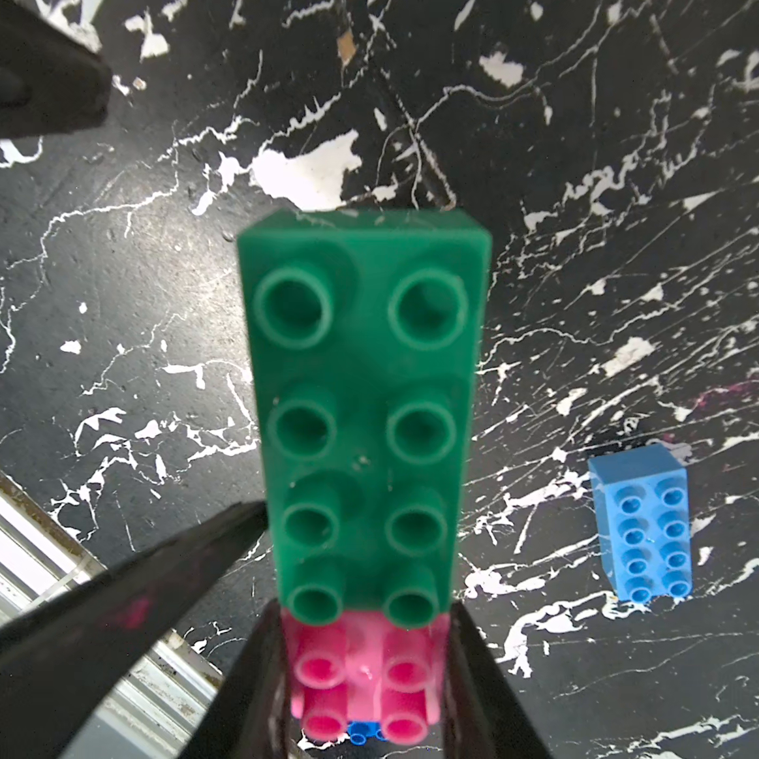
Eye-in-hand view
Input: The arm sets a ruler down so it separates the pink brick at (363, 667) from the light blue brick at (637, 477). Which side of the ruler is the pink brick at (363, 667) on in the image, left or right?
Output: left
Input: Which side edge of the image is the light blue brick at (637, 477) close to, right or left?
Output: right
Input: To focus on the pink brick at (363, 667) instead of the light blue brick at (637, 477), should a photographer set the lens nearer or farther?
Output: nearer
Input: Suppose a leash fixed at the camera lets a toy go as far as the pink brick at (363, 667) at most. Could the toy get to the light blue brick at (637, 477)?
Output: no
